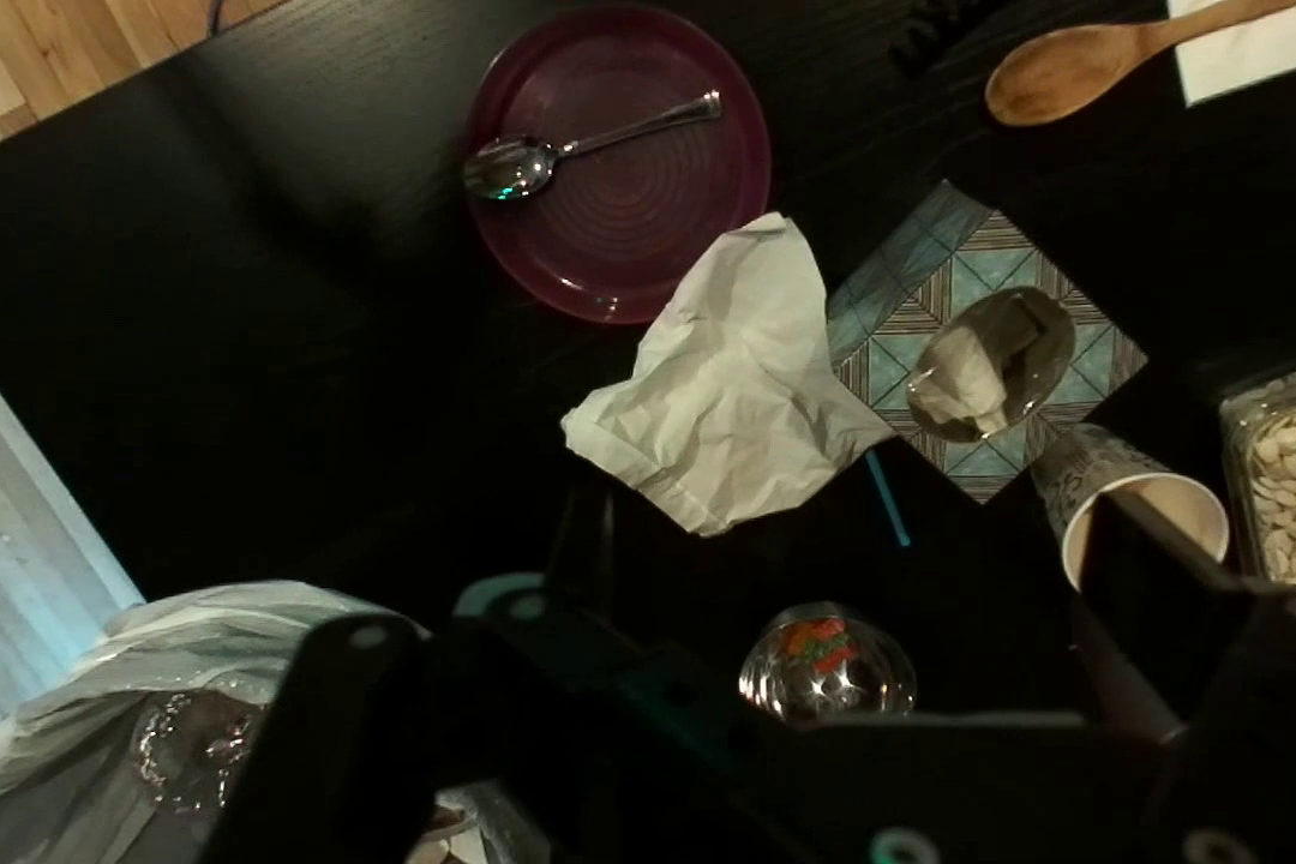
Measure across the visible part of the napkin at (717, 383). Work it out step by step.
Real span ≈ 16.2 cm
Endpoints: (662, 311), (806, 500)
Span in the image = √((806 − 662)² + (500 − 311)²) = 238 px
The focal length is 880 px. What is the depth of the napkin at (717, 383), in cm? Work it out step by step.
Distance = focal length × real span ÷ span in the image = 880 × 16.2 ÷ 238 = 59.9 cm
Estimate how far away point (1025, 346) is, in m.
0.48
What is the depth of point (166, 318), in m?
0.61
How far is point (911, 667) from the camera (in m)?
0.64
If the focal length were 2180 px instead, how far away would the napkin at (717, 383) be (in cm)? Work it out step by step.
Distance = focal length × real span ÷ span in the image = 2180 × 16.2 ÷ 238 = 148.4 cm
